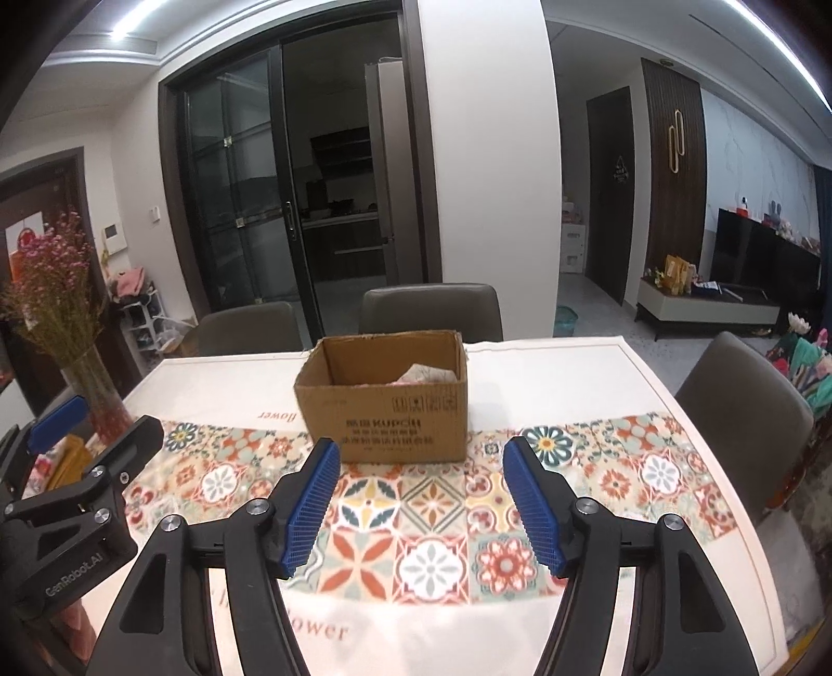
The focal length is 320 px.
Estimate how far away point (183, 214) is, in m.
1.41
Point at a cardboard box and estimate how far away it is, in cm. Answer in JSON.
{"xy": [348, 400], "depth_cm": 40.8}
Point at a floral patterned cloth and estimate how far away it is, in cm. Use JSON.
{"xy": [405, 533], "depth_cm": 37.2}
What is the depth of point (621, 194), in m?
2.29
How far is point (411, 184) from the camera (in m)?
1.45
